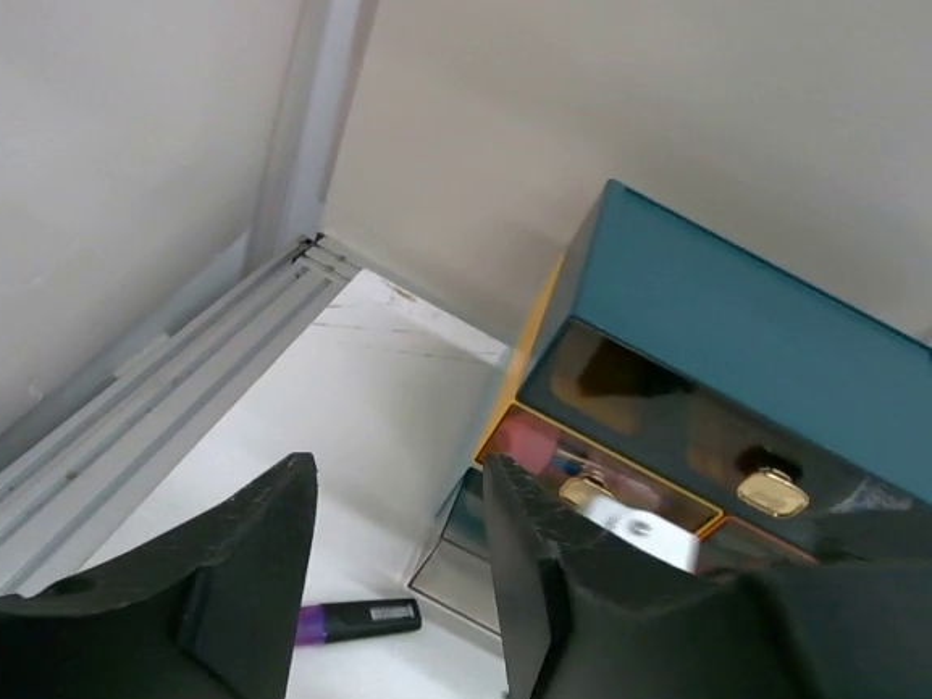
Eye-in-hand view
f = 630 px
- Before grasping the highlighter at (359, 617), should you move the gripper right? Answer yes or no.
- no
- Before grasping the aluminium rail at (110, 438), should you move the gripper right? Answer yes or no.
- no
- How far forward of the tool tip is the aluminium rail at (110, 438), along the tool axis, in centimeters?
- approx. 20.7 centimeters
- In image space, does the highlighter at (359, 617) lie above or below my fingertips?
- below
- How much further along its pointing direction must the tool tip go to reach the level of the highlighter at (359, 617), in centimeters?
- approx. 7.4 centimeters
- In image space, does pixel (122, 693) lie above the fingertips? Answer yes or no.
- no
